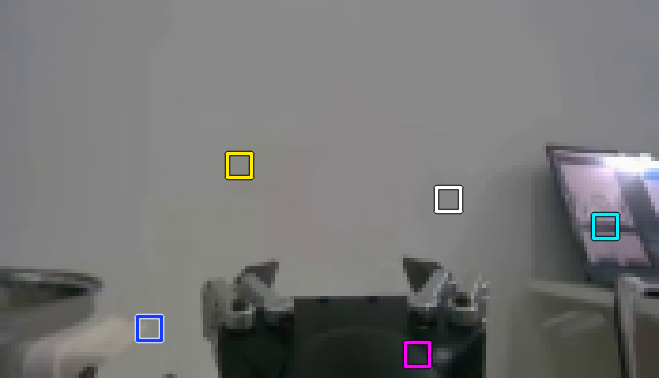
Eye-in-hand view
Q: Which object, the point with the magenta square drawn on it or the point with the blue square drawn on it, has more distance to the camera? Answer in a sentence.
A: The point with the blue square drawn on it, it's more distant.
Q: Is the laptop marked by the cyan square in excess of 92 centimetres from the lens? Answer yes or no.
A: No.
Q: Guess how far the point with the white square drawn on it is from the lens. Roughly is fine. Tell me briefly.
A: Depth: 66 centimetres.
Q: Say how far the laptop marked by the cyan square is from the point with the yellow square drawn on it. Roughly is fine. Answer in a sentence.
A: It's about 66 centimetres.
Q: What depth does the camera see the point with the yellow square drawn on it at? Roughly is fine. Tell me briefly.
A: Around 60 centimetres.
